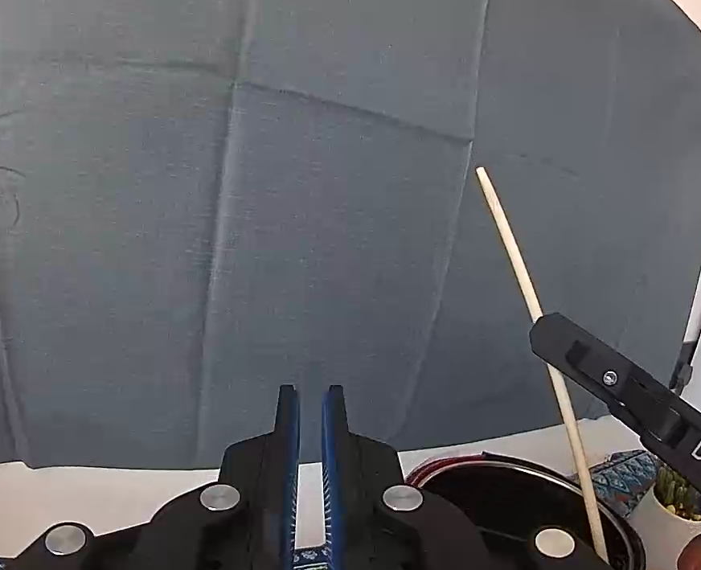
> Compare the depth of the spot at pixel (285,494) and the spot at pixel (483,506); which is closer to the camera?
1) the spot at pixel (483,506)
2) the spot at pixel (285,494)
2
> what depth is the spot at pixel (502,180) at
1) 43 centimeters
2) 66 centimeters
1
> How far is the spot at pixel (339,75) away from the spot at pixel (285,494)?
1) 10 centimeters
2) 15 centimeters
3) 22 centimeters
4) 32 centimeters
4
> Which of the spot at pixel (339,75) and the spot at pixel (489,106) is at the front, depth-wise?
1) the spot at pixel (339,75)
2) the spot at pixel (489,106)
1
